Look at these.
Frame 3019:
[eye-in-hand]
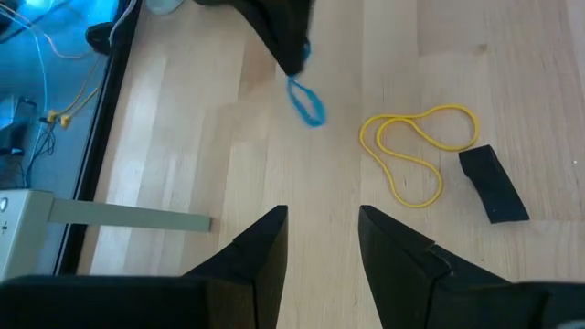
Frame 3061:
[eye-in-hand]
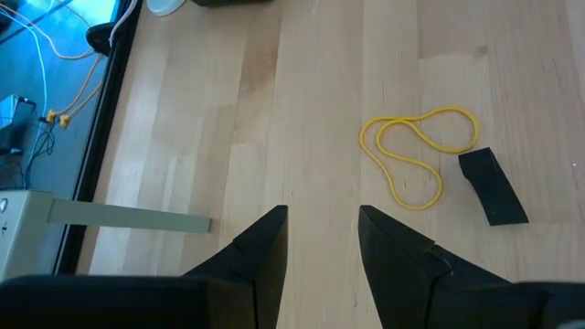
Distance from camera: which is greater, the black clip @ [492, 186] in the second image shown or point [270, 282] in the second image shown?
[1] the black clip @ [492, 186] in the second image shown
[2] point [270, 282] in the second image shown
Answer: 1
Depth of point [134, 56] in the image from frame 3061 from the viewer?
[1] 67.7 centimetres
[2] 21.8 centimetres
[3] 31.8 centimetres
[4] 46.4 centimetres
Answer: 4
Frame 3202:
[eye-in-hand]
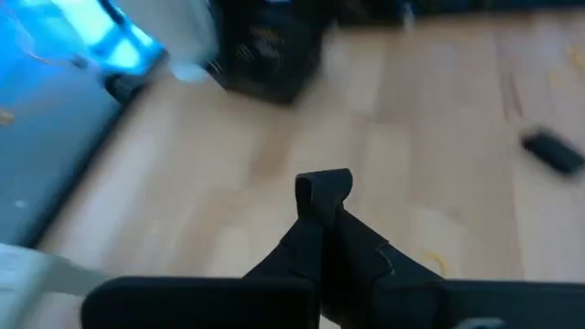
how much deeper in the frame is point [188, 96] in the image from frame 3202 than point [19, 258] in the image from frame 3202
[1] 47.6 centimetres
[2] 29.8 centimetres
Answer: 2
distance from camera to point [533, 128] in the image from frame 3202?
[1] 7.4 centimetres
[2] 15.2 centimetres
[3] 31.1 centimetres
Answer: 3
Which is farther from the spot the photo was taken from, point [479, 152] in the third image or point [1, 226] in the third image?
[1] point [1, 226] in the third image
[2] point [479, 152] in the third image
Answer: 1
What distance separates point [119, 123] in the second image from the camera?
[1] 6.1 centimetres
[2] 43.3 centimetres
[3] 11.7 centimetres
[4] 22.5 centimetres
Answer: 2
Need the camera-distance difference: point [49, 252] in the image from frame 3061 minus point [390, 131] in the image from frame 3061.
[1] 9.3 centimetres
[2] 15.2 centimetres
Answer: 2
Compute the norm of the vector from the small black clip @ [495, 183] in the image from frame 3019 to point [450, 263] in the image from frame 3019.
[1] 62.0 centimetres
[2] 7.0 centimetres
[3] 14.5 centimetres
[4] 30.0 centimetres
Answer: 3
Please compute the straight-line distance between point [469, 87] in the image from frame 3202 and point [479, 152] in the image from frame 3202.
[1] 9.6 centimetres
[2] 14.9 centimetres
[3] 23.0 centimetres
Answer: 1
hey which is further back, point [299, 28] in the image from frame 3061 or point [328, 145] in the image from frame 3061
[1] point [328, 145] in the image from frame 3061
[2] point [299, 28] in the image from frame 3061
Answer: 2
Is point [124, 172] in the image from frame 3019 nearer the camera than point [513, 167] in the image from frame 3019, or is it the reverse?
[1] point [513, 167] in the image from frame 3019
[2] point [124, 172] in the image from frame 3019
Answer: 1
